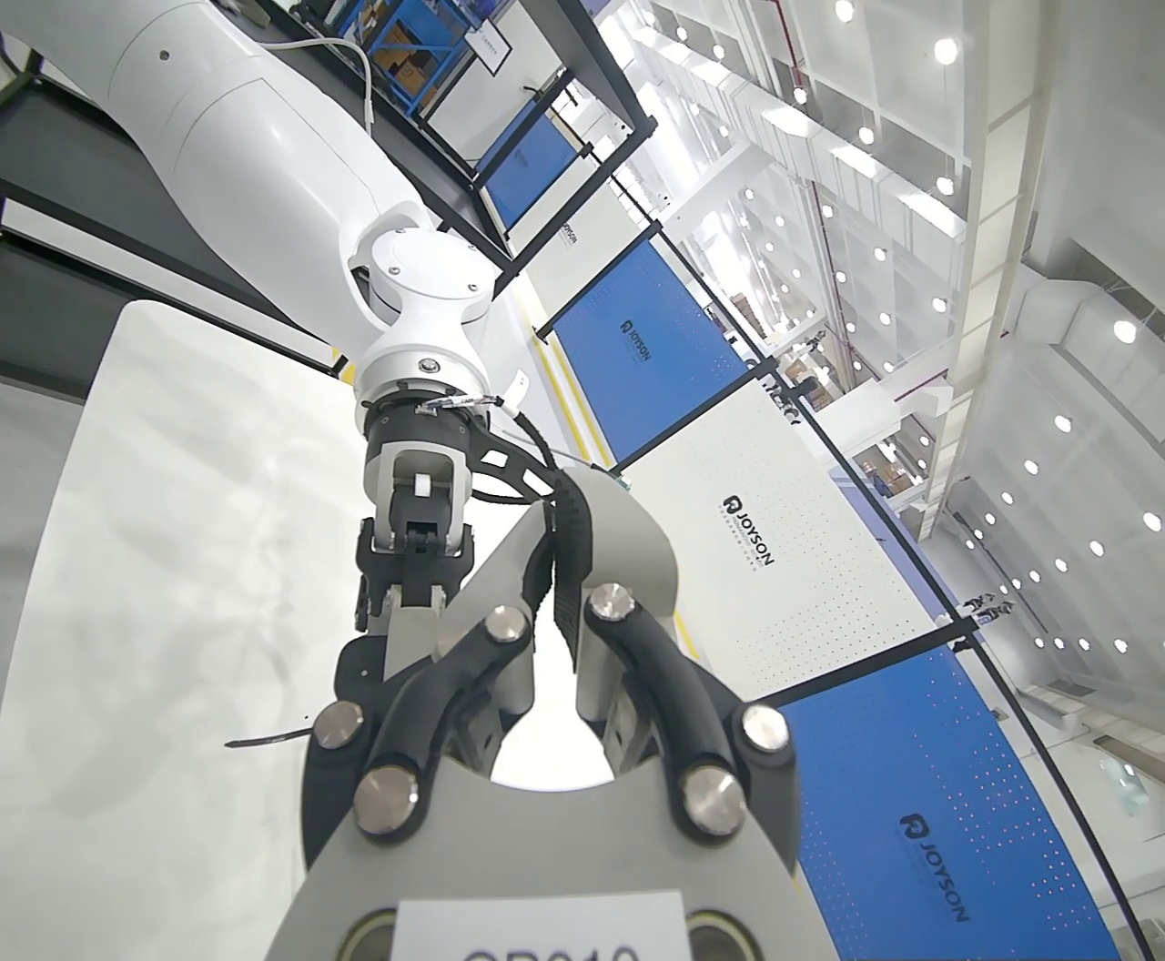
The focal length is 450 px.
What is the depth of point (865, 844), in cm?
99.7
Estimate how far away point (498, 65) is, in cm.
177.6
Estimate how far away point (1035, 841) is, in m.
0.78
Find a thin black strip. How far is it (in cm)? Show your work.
Location: (766, 365)
Edge pixels: (617, 463), (778, 361)
Size in pixels = sqrt((778 - 617)^2 + (463 - 361)^2) = 191 px
Actual size ≈ 62.2 cm
Depth = focal length * actual size / size in pixels = 450 * 62.2 / 191 = 146.5 cm
